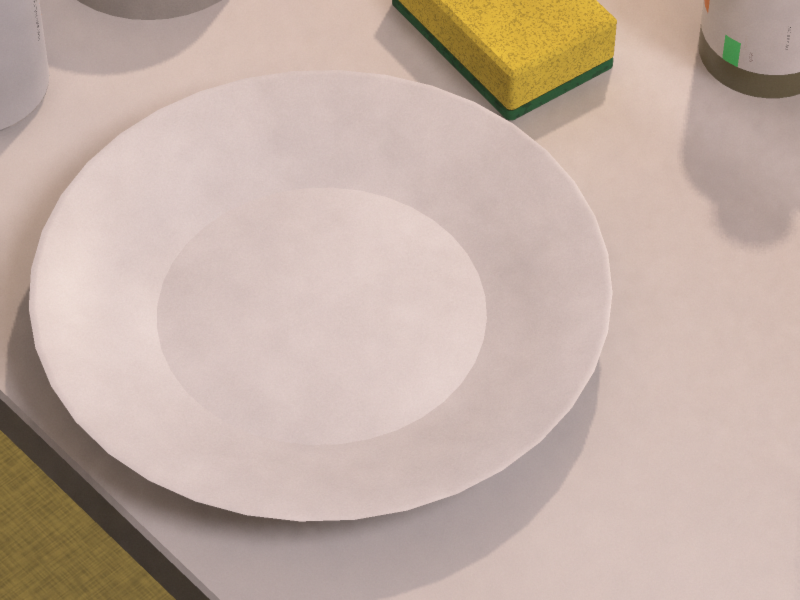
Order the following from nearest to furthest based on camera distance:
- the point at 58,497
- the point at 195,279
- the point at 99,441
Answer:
the point at 99,441 → the point at 195,279 → the point at 58,497

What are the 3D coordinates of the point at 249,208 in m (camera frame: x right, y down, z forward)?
(-0.064, -0.039, 1.182)

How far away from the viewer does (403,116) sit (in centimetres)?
119.7

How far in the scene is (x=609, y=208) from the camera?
1188 millimetres

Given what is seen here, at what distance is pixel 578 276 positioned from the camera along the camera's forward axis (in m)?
1.14

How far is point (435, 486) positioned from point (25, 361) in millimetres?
184

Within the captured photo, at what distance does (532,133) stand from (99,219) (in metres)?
0.20

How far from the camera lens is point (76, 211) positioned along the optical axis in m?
1.16

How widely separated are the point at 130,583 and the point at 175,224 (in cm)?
103.9

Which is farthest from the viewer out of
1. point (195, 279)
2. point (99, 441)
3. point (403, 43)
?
point (403, 43)

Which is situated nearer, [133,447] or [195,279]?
[133,447]

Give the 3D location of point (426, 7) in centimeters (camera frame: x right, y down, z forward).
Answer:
(1.2, -13.0, 123.4)

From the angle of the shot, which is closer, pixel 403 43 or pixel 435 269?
pixel 435 269

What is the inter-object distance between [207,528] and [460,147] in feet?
0.69

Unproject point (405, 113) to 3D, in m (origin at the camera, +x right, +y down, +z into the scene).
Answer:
(0.002, -0.080, 1.197)

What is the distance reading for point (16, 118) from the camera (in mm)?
1210

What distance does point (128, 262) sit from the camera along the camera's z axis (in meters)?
1.16

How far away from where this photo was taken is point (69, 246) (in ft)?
3.77

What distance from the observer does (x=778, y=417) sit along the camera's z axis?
1.12 metres

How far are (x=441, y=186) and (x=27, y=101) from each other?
0.18m

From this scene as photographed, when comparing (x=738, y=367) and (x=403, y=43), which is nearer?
(x=738, y=367)

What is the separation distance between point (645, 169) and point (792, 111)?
7.5 centimetres

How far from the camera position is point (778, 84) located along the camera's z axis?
122.2 centimetres
